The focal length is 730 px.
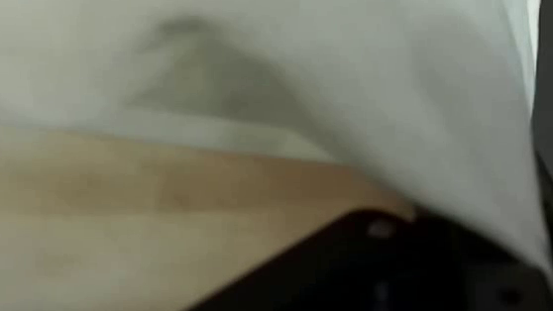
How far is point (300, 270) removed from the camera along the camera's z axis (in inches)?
4.28

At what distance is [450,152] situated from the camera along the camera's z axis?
0.488 ft

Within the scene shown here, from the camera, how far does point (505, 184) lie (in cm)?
13.3

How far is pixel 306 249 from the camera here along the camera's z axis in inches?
4.50

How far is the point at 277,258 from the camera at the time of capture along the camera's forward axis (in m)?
0.11

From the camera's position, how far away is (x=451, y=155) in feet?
0.49

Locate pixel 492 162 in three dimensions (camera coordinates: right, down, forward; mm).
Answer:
(43, 2, 140)

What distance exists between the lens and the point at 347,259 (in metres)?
0.11

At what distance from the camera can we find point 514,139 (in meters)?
0.15

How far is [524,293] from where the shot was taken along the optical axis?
0.309ft
